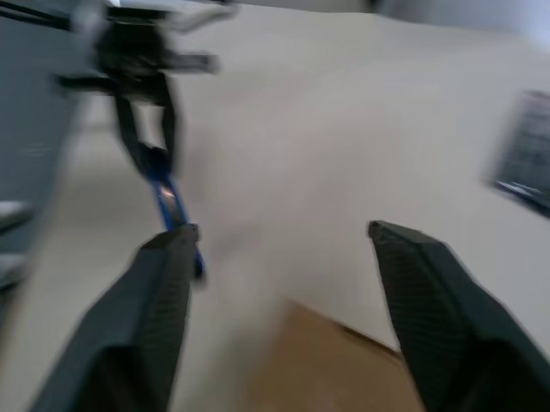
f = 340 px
In camera coordinates, the spot at pixel (454, 287) has a depth of 6.3 centimeters.
Measured from the camera, the closer of the spot at pixel (134, 16) and the spot at pixel (468, 291) is the spot at pixel (468, 291).
A string stretched from the spot at pixel (496, 190) to the spot at pixel (462, 300) would measure 33.5 centimeters.
Between the spot at pixel (496, 190) and the spot at pixel (91, 86), the nearer to the camera turns out to be the spot at pixel (91, 86).
Straight-line distance, the spot at pixel (134, 16) to the spot at pixel (406, 269): 21.4 centimeters.
Between the spot at pixel (468, 291) and the spot at pixel (91, 86), the distance is 24.7 centimeters.
In this image, the depth of the spot at pixel (462, 300) is roughly 6.1 centimeters.
In camera coordinates, the spot at pixel (406, 269) has a depth of 7.7 centimeters.
